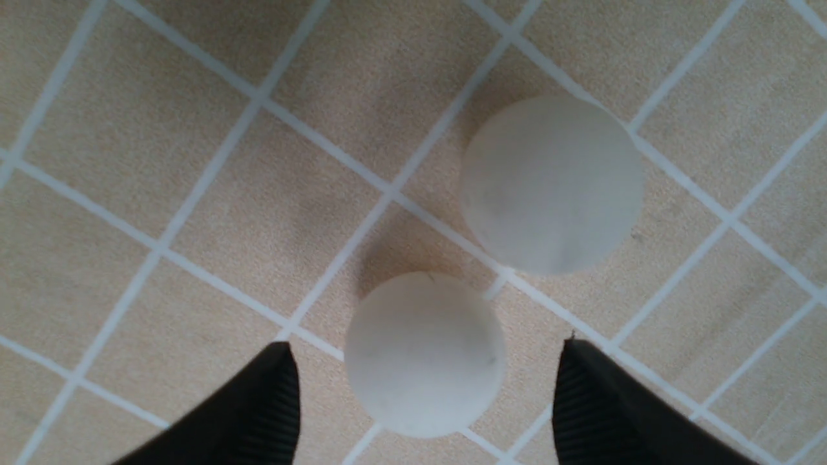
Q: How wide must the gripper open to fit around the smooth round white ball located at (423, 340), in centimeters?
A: 3.8cm.
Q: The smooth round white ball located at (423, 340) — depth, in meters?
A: 0.127m.
